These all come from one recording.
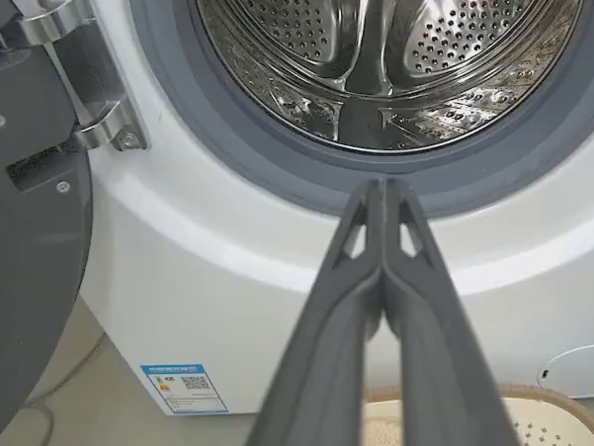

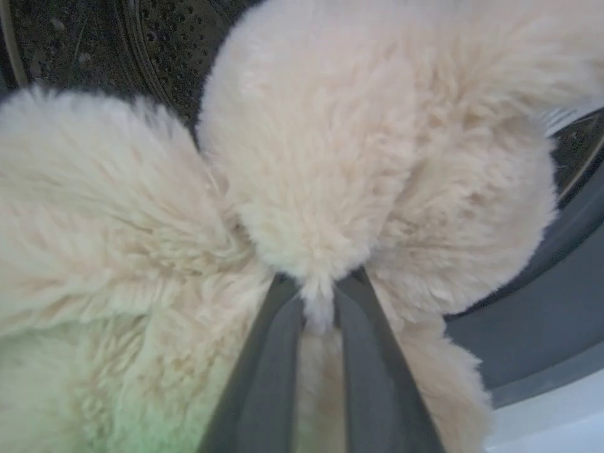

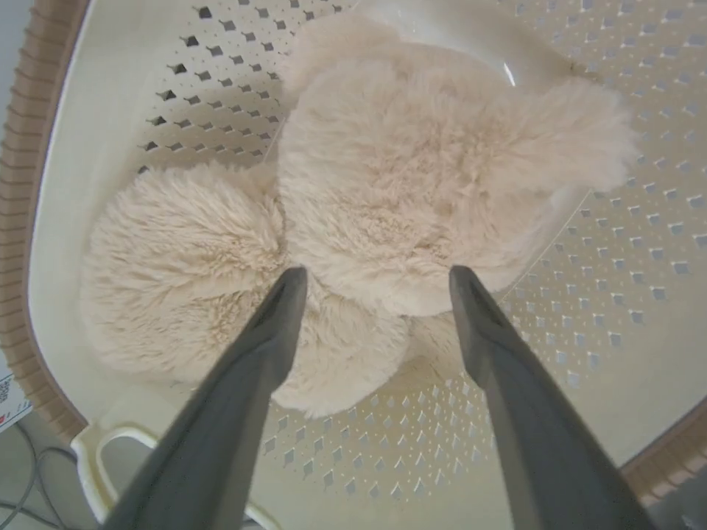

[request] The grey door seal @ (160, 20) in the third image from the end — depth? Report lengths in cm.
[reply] Depth: 32.0 centimeters.
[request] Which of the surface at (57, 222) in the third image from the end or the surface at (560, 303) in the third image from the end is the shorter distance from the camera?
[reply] Looks like the surface at (57, 222) in the third image from the end.
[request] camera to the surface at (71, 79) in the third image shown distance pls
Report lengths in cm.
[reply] Approximately 12.7 centimeters.
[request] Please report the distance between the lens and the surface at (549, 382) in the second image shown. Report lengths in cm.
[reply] Looks like 14.2 centimeters.
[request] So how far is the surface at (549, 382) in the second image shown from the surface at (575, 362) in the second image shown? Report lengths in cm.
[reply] Around 1.6 centimeters, point to point.
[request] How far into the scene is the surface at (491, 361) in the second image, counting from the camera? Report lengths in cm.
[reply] I'd estimate 16.4 centimeters.
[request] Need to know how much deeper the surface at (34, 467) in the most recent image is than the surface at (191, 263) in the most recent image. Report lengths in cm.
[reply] Close to 34.7 centimeters.
